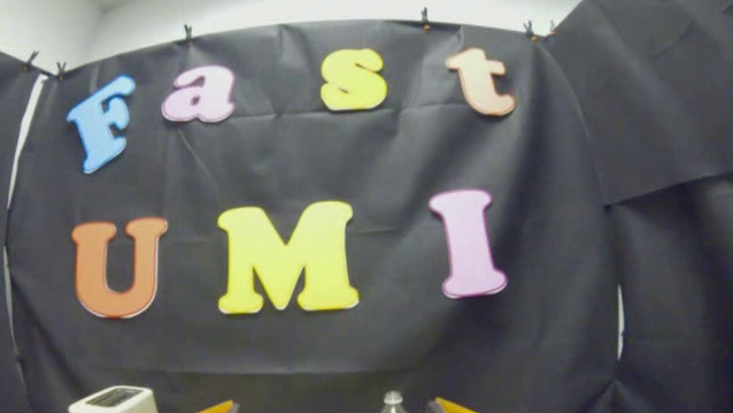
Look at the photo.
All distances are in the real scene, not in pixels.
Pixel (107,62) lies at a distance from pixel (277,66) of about 27 inches.
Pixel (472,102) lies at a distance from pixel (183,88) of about 36 inches.
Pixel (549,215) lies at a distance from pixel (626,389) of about 24 inches.
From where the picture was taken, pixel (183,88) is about 41 inches away.
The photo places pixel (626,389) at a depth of 29 inches.
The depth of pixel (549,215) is 38 inches.
